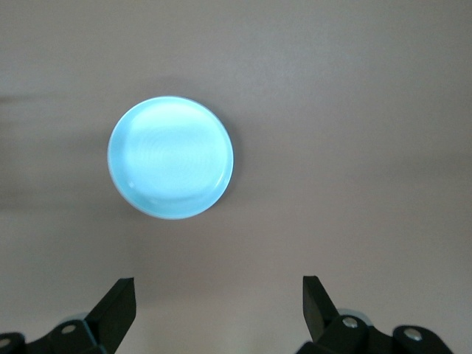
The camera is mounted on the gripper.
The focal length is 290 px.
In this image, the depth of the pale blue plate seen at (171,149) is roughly 17.2 inches.
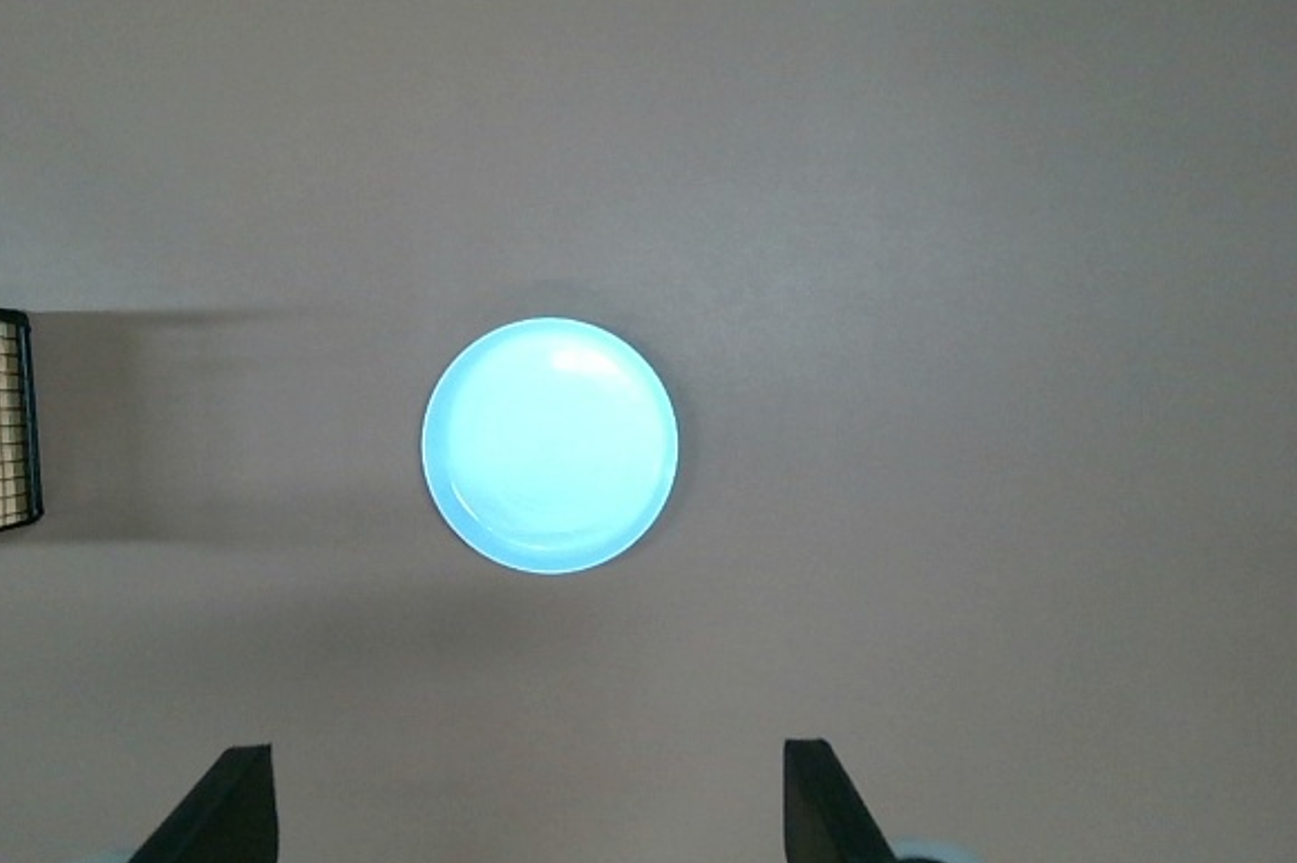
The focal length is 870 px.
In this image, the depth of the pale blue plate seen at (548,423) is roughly 25.1 inches.
